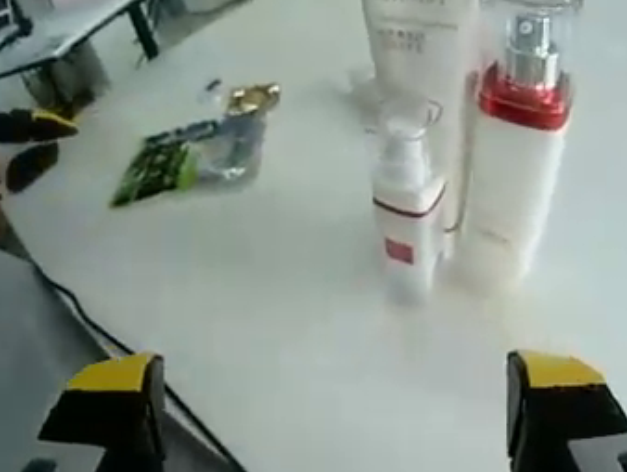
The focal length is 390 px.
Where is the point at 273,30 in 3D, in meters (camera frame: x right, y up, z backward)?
(-0.069, 0.334, -0.581)

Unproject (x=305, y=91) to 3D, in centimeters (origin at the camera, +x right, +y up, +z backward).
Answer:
(-1.0, 15.9, -41.7)

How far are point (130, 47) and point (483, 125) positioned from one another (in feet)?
7.46

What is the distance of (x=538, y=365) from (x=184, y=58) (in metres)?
0.66

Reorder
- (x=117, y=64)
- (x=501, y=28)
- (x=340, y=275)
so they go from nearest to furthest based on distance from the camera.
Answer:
(x=501, y=28) < (x=340, y=275) < (x=117, y=64)

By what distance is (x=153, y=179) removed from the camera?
0.37 m

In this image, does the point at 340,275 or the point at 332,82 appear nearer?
the point at 340,275

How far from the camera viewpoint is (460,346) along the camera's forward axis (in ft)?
0.66

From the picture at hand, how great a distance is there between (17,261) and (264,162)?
0.913ft

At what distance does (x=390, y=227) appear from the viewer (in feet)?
0.59

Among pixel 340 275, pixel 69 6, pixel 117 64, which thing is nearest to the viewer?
pixel 340 275

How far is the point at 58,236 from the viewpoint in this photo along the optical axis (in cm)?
34.6

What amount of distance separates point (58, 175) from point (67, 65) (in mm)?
1659

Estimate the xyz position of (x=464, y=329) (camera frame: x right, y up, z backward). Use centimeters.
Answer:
(8.4, -5.5, -20.8)

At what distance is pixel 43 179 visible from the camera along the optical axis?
43.8 centimetres

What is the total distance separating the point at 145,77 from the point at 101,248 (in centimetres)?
38.5

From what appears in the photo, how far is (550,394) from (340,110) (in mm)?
341

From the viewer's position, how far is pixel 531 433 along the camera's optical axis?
7.0cm

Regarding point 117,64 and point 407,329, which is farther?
point 117,64

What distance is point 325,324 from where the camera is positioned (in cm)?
23.1

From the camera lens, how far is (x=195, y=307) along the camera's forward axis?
0.847 ft

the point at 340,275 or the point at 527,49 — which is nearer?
the point at 527,49

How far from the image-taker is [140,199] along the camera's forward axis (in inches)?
13.81
